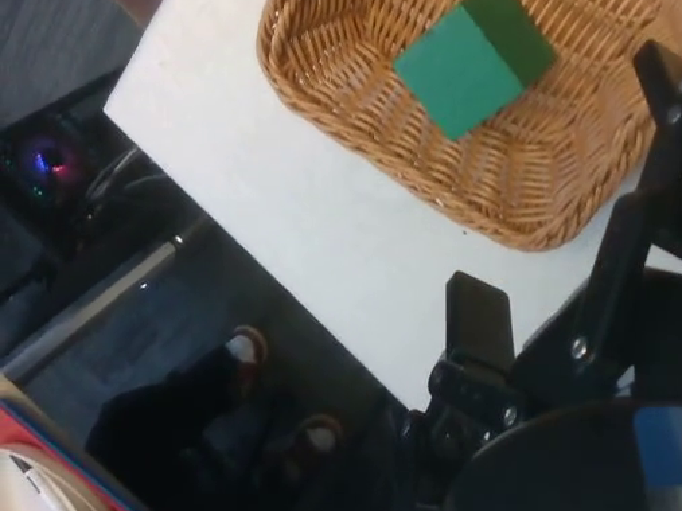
the green cube, width
6.8cm.
Quick one: depth of the green cube?
37.6cm.
